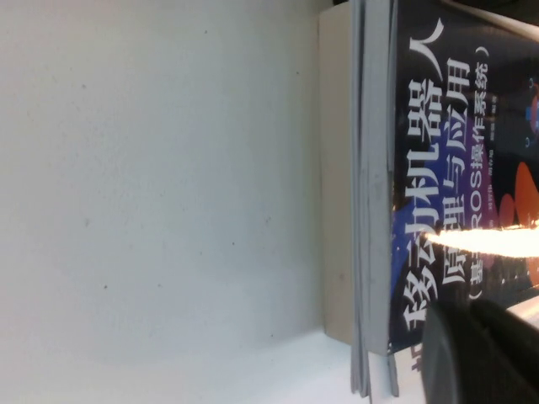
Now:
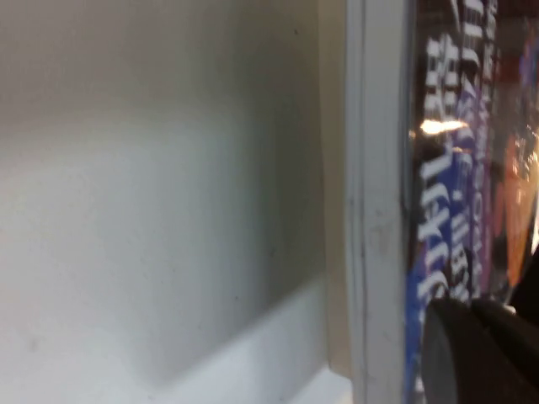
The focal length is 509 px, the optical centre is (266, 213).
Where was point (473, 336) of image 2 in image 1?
on the gripper
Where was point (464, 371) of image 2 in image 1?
on the gripper
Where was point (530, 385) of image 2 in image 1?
on the gripper
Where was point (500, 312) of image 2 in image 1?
on the gripper
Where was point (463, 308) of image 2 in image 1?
on the gripper
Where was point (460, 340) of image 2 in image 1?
on the gripper
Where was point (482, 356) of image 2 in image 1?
on the gripper
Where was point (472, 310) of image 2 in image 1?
on the gripper
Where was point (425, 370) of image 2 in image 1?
on the gripper
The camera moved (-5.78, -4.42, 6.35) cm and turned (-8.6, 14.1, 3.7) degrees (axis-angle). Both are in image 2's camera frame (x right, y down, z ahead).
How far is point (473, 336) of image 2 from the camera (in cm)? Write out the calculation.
Match in image 1: it moves with the camera, so can't triangulate
Depth by eye ≈ 9.3 cm
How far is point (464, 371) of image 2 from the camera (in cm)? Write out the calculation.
Match in image 1: it moves with the camera, so can't triangulate
Depth by eye ≈ 8.2 cm
